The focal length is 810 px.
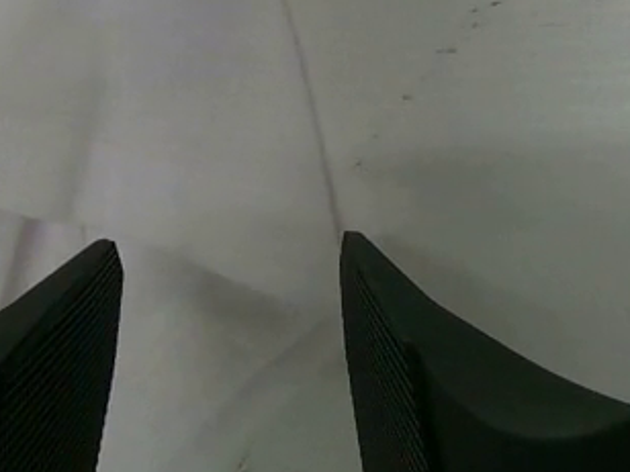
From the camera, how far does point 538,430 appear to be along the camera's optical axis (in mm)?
66

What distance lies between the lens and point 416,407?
0.272ft

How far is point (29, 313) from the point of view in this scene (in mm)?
106

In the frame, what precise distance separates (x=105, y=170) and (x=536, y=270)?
0.101 metres

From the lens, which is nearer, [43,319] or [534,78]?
[43,319]

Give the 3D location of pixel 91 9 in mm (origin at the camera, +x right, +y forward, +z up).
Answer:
(-53, 182, 53)

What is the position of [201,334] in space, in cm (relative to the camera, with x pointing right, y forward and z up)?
(-2.7, 18.9, -2.3)

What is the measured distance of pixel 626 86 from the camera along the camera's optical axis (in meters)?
0.142

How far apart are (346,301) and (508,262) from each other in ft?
0.113

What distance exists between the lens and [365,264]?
0.128 metres

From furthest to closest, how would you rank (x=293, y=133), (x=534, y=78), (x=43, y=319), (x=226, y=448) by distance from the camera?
(x=226, y=448) → (x=293, y=133) → (x=534, y=78) → (x=43, y=319)

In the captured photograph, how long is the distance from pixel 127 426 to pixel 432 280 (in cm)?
8.9

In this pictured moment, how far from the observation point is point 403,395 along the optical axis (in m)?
0.089

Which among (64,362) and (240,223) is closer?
(64,362)

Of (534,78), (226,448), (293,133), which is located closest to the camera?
(534,78)

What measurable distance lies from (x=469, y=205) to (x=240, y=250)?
0.052 meters

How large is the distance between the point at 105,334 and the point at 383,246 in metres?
0.061

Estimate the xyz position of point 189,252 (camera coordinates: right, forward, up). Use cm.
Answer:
(-2.9, 18.6, -0.4)

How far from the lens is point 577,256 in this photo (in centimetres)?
15.2

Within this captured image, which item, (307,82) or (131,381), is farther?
(131,381)

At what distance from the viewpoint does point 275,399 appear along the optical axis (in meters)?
0.185

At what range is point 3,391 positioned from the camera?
8.3 centimetres

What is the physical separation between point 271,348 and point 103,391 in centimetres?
5.4
